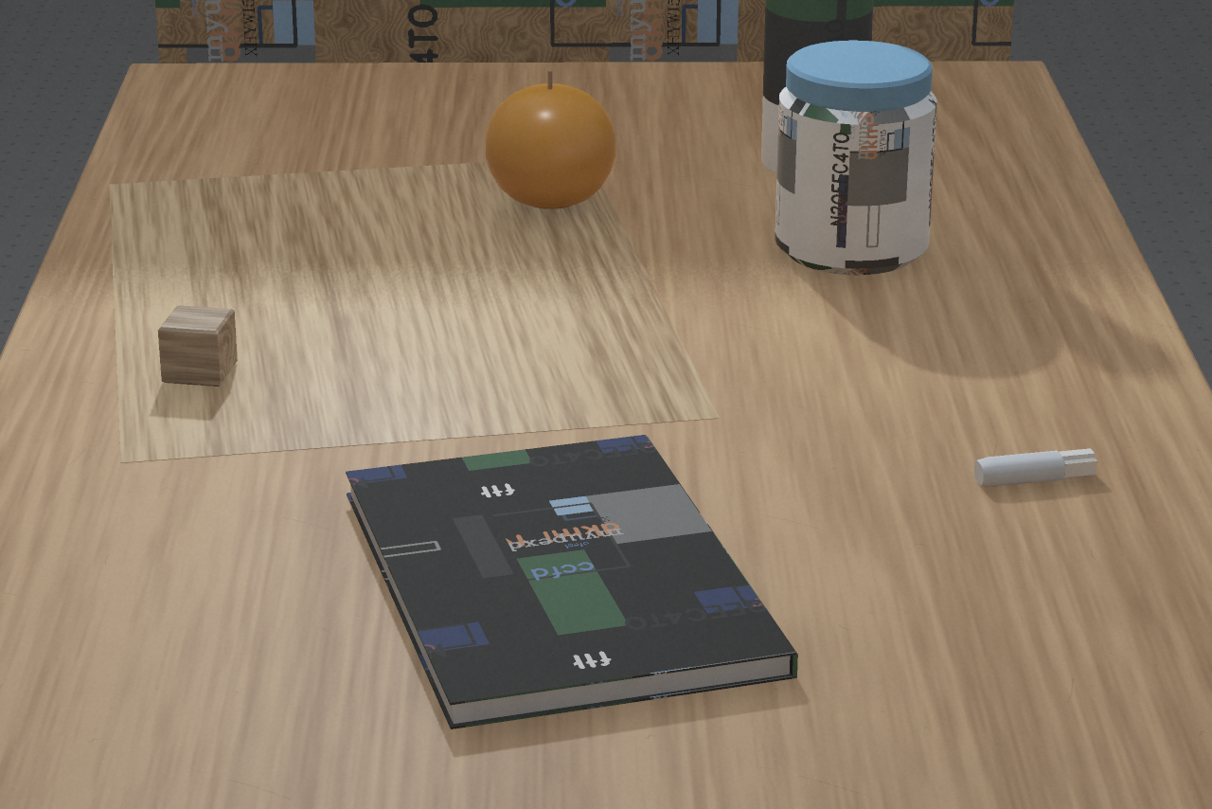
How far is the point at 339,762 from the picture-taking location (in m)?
1.00

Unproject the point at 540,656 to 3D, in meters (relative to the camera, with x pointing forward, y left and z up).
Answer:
(1.048, 0.025, -0.096)

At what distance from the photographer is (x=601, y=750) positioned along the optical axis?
101.0 centimetres

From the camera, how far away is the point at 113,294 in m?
1.40

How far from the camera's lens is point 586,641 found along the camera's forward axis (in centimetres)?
105.9

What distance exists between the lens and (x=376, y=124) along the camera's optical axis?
64.30 inches

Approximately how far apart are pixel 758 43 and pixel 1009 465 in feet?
2.59

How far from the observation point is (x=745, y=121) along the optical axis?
1640mm

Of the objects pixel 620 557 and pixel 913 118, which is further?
pixel 913 118

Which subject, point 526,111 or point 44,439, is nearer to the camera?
point 44,439

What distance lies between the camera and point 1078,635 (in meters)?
1.09

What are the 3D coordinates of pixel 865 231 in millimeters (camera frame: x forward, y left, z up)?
(1407, -133, 88)

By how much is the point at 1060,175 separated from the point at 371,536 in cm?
56.9

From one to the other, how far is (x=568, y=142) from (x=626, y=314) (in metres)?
0.14

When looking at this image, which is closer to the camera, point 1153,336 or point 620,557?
point 620,557

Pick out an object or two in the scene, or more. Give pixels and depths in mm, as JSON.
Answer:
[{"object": "plug", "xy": [1034, 467], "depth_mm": 1201}, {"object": "jar", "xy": [855, 157], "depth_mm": 1390}]

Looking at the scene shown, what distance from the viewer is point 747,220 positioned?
58.81 inches

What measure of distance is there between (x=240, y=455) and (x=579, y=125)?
33.1 cm
